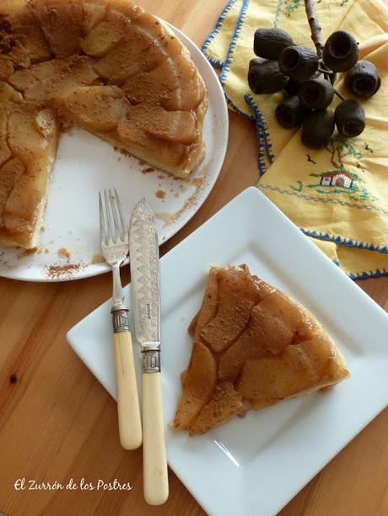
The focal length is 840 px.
How far from the camera would you say pixel (157, 50) is? Use m.
Answer:
Its depth is about 0.624 metres.
I want to know how far the silver knife at (149, 348) is from the camera. Use m.
Answer:
Looks like 0.560 metres.
Work out how far the silver fork at (121, 320) is from the camera's viewpoint. Use m.
Answer:
0.564 metres or so.
which of the cake slice at (250, 351) and pixel (332, 18) does the camera see from farther away
Answer:
pixel (332, 18)
